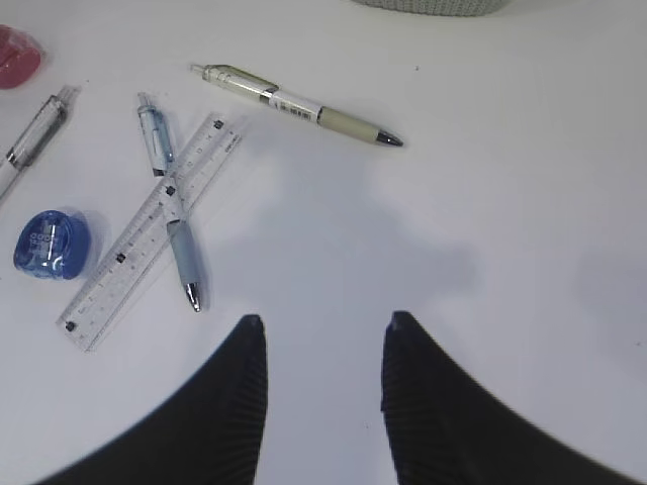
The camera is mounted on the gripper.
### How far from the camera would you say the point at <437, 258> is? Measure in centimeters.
28cm or so.

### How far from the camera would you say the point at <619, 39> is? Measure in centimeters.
31cm or so.

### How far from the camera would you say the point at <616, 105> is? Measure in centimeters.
30cm or so.

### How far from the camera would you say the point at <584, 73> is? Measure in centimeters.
30cm or so.

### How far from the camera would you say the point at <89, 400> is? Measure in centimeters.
28cm or so.

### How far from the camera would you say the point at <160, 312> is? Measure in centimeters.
29cm or so.

